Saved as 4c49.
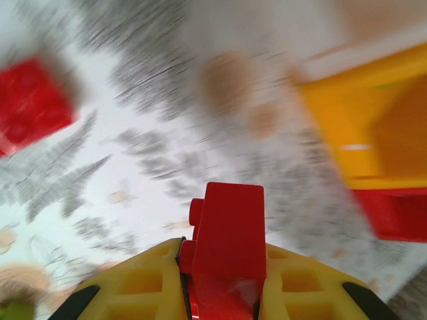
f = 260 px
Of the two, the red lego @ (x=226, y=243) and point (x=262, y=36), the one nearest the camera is the red lego @ (x=226, y=243).
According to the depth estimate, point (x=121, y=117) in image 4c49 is 15.1 cm from the camera.
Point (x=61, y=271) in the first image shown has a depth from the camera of 17.9 cm.
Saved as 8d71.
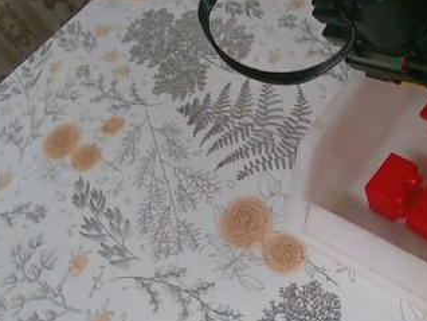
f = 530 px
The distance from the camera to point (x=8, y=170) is 51.7 cm.
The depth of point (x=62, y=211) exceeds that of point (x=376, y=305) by 14.0 cm.
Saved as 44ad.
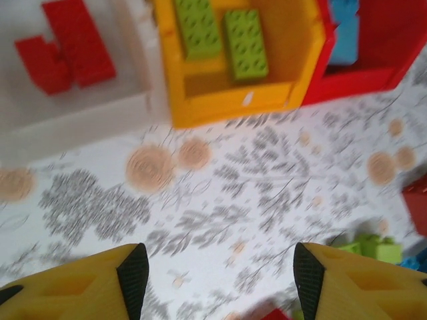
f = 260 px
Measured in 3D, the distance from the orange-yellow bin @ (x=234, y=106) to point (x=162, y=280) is 16.3 cm.
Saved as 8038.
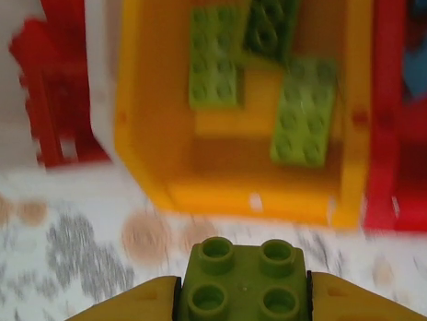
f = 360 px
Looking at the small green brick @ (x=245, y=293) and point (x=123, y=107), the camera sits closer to the small green brick @ (x=245, y=293).
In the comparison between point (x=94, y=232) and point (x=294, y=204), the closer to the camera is point (x=294, y=204).
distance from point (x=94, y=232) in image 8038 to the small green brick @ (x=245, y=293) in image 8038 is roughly 22.7 cm
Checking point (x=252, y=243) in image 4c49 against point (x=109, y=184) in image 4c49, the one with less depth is point (x=252, y=243) in image 4c49.
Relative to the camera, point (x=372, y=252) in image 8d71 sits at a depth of 30.2 cm.
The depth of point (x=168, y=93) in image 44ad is 18.6 cm.
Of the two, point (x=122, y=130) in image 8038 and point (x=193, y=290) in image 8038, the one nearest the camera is point (x=193, y=290) in image 8038.
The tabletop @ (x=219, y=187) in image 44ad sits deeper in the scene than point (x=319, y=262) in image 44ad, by 17.5 cm.
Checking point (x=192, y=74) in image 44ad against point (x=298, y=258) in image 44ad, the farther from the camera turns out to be point (x=192, y=74) in image 44ad.
